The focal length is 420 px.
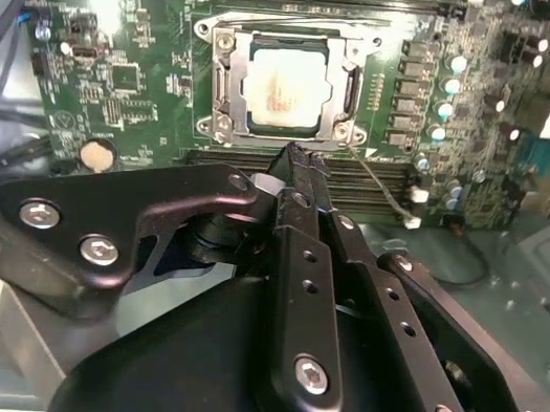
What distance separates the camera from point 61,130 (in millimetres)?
250

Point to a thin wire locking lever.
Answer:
(380, 181)

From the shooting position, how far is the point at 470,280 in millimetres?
244

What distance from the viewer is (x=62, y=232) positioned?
6.9cm

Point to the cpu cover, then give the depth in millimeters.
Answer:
(286, 37), 217 millimeters

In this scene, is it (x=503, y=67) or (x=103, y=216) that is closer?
(x=103, y=216)

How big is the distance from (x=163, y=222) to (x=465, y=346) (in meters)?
0.073

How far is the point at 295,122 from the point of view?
239 millimetres

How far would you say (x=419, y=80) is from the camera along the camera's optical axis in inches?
9.17

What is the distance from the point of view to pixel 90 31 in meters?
0.218

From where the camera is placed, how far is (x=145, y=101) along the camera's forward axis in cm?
24.0

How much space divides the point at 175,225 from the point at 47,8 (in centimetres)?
18.7

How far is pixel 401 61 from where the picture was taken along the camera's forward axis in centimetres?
22.8

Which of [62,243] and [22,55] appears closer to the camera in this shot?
[62,243]

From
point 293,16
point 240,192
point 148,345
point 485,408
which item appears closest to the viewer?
point 148,345

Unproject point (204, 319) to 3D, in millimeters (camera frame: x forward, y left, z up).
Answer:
(72, 12, -19)

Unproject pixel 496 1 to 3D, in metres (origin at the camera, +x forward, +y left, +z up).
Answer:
(0.212, -0.114, 0.106)

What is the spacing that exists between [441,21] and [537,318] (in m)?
0.161

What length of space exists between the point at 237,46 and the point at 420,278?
6.23 inches
